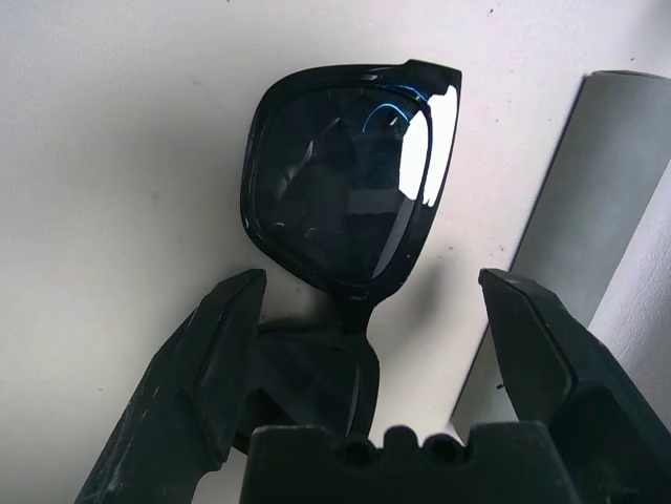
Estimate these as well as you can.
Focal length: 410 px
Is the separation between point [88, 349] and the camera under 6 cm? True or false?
false
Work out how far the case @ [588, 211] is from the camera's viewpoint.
13.9 cm
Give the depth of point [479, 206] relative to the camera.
14.5 cm
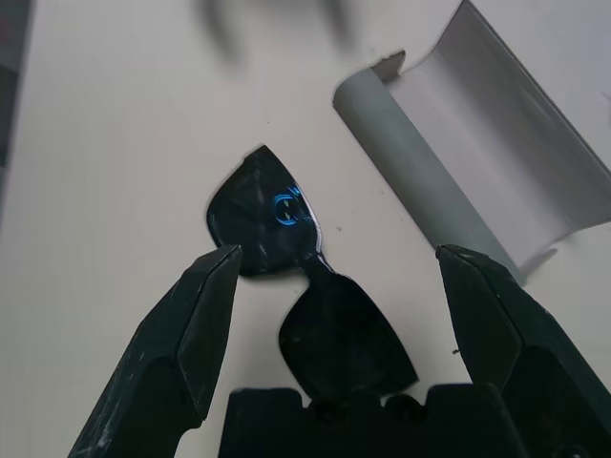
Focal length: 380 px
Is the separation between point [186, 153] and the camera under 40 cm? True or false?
true
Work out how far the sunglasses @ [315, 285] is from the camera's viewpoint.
19.5 cm
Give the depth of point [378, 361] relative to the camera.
18.9 cm
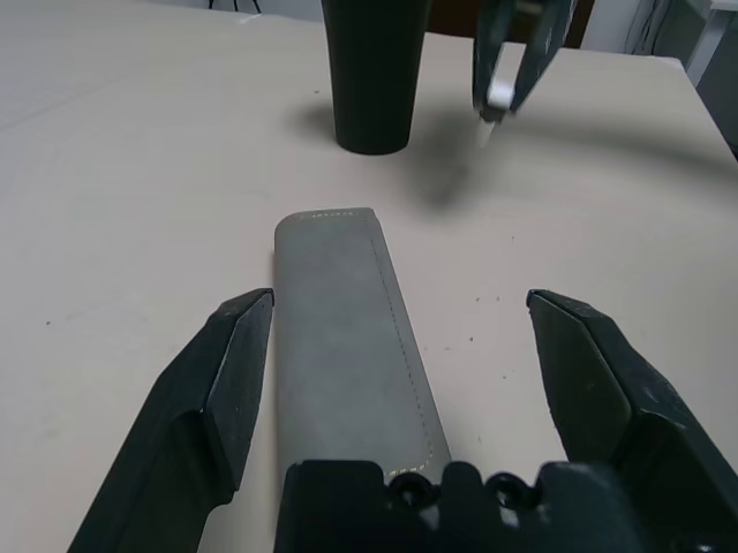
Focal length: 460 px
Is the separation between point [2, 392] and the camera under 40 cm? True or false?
true
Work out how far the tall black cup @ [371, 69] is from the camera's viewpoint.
30.4 cm
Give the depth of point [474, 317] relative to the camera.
22.4 cm
